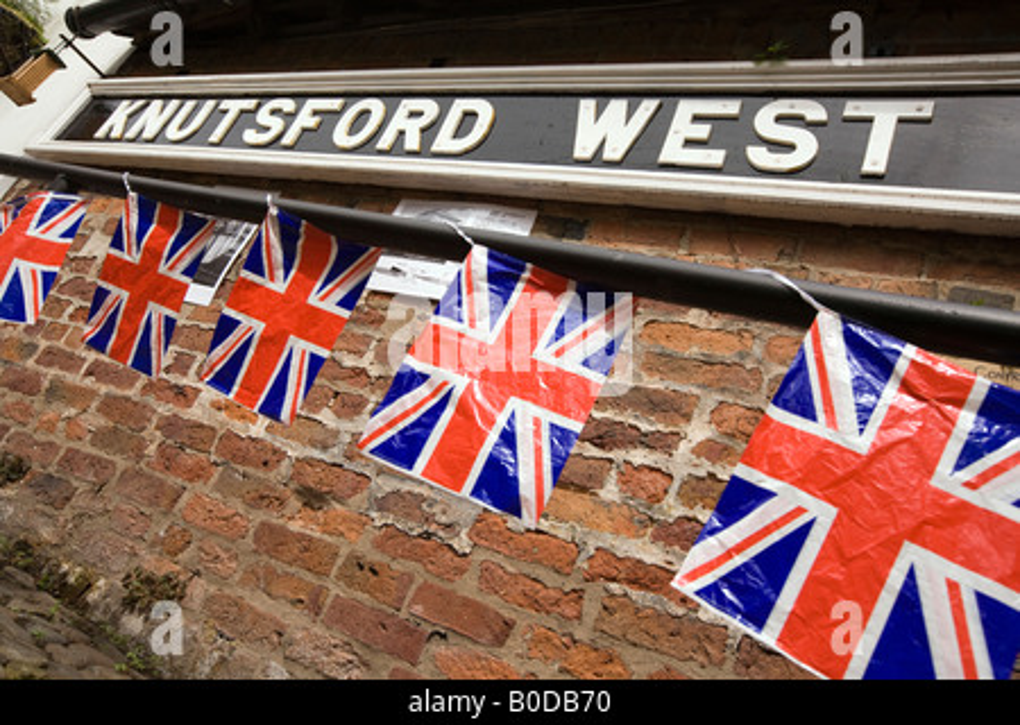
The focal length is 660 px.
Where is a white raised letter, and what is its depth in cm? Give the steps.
Location: (885, 128)
Edge pixels: (862, 175), (903, 100)
Apparent size = √((903 - 862)² + (175 - 100)²) = 85 px
Physical size ≈ 16.4 cm
Distance = focal length · physical size / apparent size = 660 · 16.4 / 85 = 127.3 cm
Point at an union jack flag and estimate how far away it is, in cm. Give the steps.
Location: (499, 384)
Edge pixels: (427, 481), (574, 282)
Apparent size = √((574 - 427)² + (481 - 282)²) = 247 px
Physical size ≈ 39.5 cm
Distance = focal length · physical size / apparent size = 660 · 39.5 / 247 = 105.5 cm
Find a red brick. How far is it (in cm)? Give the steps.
Location: (663, 630)
Edge pixels: (599, 612), (724, 651)
Apparent size = √((724 - 599)² + (651 - 612)²) = 131 px
Physical size ≈ 21.1 cm
Distance = focal length · physical size / apparent size = 660 · 21.1 / 131 = 106.3 cm
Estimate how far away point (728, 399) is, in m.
1.183
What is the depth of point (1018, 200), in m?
1.101
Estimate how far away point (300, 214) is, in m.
1.324
